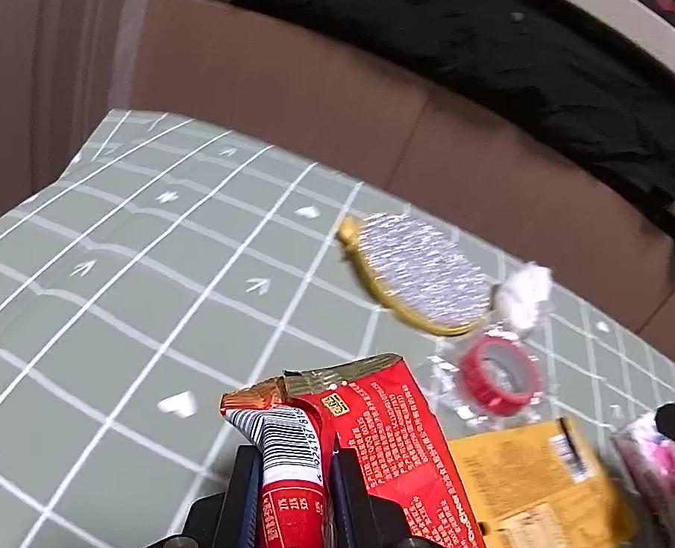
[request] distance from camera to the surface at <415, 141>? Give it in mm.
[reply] 617 millimetres
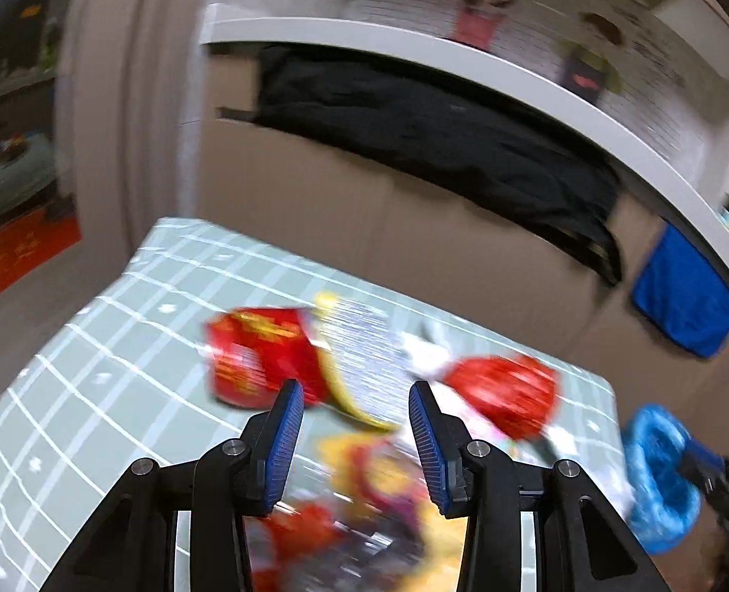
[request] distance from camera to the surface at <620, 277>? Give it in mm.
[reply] 408 millimetres
